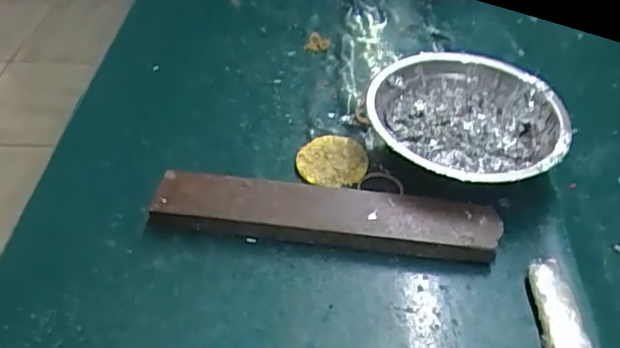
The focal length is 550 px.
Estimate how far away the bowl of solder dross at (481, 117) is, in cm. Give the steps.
Edges: (367, 88), (571, 143)
Real size ≈ 13.5 cm
Size in pixels = √((571 − 367)² + (143 − 88)²) = 211 px
Depth = focal length × real size ÷ size in pixels = 550 × 13.5 ÷ 211 = 35.2 cm
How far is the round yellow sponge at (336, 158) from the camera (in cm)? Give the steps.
Edges: (294, 162), (368, 162)
Real size ≈ 4.9 cm
Size in pixels = 368 − 294 = 74 px
Depth = focal length × real size ÷ size in pixels = 550 × 4.9 ÷ 74 = 36.4 cm
